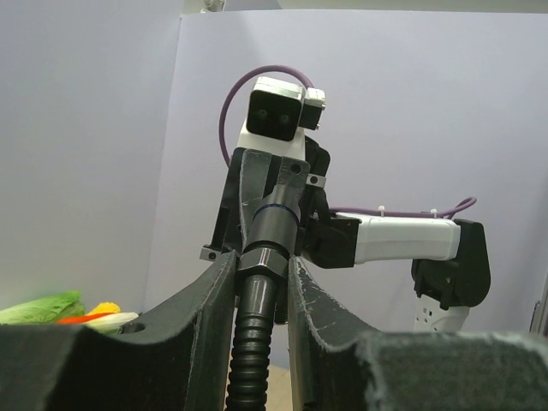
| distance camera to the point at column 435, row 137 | 76 centimetres |
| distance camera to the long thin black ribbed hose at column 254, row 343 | 11 centimetres |
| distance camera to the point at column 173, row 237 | 102 centimetres |
